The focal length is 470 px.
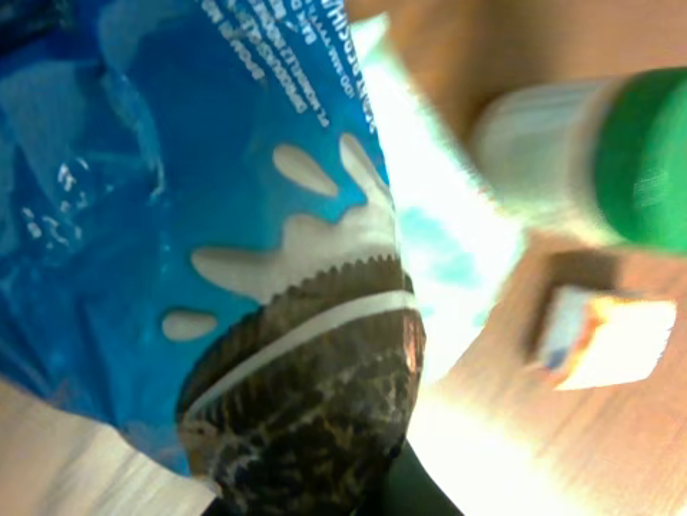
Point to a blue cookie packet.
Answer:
[150,188]

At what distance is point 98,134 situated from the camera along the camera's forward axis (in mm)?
127

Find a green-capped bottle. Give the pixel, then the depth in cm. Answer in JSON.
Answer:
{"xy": [643, 159], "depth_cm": 14.7}

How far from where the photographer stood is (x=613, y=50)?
255 millimetres

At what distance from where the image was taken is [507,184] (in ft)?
0.657

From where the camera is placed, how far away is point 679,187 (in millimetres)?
153

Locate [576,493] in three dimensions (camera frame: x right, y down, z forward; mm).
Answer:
(153, 156, 314)

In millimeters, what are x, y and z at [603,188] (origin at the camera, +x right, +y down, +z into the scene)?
(86, -23, 158)

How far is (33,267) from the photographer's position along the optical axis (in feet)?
0.421

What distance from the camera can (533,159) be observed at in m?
0.183

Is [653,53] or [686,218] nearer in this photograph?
[686,218]

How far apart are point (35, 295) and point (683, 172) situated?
7.91 inches

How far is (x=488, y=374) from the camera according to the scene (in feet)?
0.838

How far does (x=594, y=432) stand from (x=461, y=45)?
25.8cm

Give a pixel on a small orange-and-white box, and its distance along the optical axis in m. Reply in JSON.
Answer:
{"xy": [607, 340], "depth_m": 0.250}

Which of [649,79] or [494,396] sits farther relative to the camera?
[494,396]

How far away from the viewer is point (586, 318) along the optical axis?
0.250 m

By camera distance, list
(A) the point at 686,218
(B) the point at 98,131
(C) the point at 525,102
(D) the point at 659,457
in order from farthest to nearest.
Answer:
(D) the point at 659,457 > (C) the point at 525,102 > (A) the point at 686,218 > (B) the point at 98,131

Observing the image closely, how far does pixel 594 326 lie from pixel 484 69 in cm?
14.1

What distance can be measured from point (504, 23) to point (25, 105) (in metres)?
0.200
